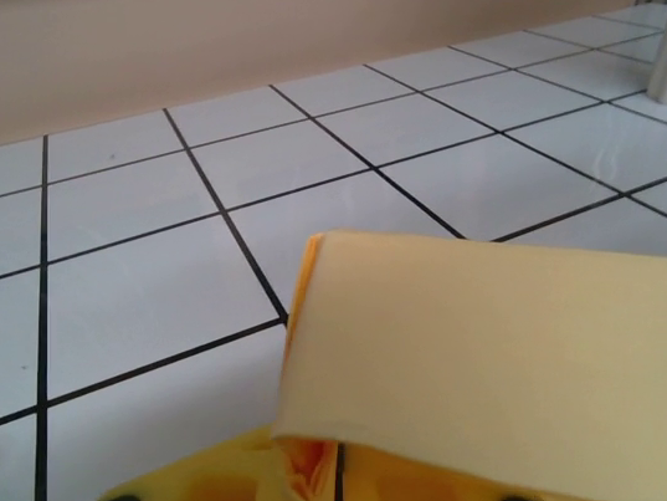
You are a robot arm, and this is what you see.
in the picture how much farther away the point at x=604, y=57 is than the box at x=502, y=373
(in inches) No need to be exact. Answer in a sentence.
Compared with the box at x=502, y=373, the point at x=604, y=57 is farther from the lens by 16 inches.
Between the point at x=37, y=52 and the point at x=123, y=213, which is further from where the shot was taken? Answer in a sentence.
Ranking the point at x=123, y=213 and the point at x=37, y=52 by depth, the farther comes out as the point at x=37, y=52.
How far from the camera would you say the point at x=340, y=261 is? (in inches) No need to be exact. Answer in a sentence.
From the viewpoint of this photo, the point at x=340, y=261 is 3 inches away.
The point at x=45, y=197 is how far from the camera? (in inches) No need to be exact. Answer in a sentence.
The estimated depth of the point at x=45, y=197 from the camera is 12 inches.
